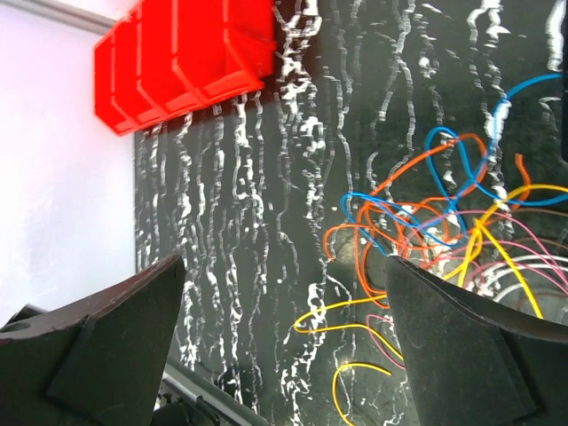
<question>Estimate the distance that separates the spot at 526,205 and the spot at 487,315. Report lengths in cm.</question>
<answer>21.2 cm.</answer>
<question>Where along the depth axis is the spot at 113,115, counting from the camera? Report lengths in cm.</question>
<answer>73.0 cm.</answer>
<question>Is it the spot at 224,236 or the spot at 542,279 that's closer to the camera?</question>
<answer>The spot at 542,279.</answer>
